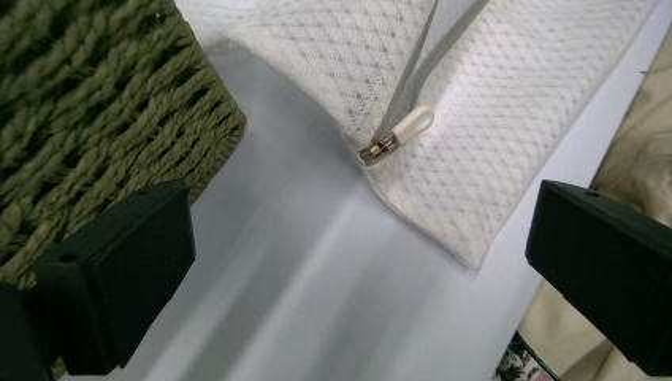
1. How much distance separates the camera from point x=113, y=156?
~109 mm
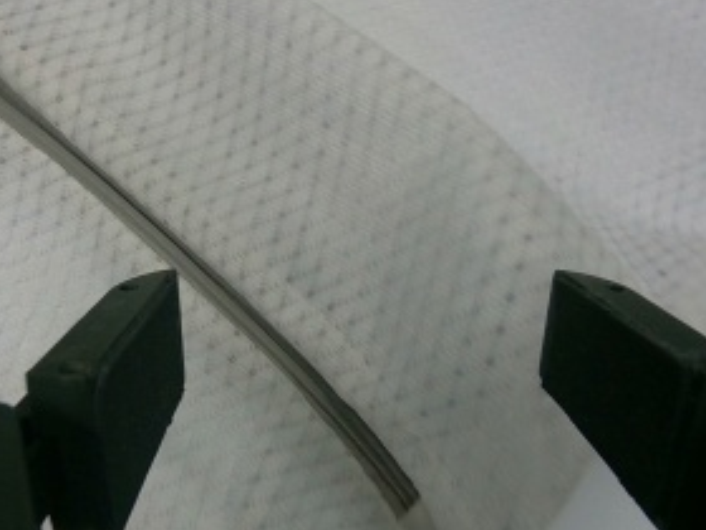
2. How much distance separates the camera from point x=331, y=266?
~144 mm
